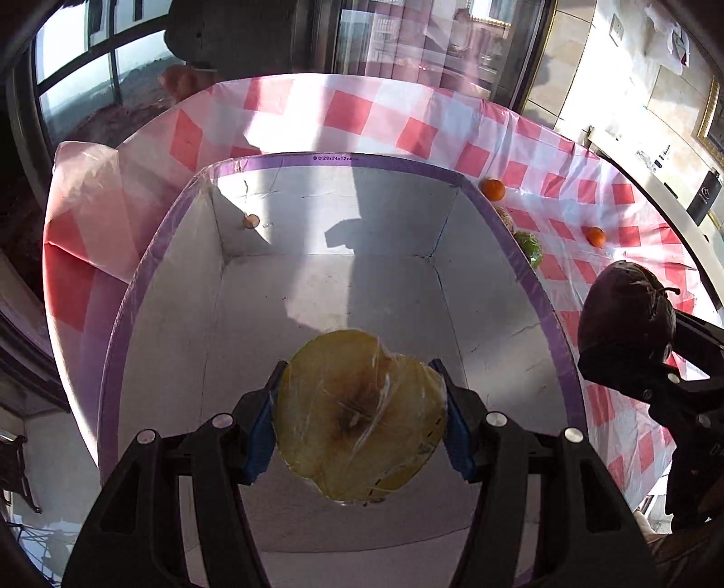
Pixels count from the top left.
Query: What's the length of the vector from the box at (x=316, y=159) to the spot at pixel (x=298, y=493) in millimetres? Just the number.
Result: 273
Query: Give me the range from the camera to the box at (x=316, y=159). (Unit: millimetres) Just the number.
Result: 220
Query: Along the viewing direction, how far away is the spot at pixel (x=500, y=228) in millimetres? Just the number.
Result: 194
